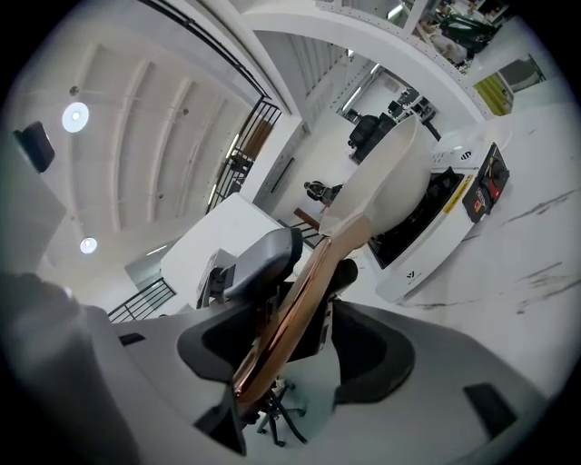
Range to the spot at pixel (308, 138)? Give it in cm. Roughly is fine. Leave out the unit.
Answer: 351
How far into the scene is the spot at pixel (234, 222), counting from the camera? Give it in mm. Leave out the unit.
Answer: 1996
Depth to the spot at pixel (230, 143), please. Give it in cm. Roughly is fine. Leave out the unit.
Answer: 532
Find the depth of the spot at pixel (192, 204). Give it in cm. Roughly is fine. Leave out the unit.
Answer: 601
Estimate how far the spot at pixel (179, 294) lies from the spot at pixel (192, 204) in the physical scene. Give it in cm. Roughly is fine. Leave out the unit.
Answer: 453
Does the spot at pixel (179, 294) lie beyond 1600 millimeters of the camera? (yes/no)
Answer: yes
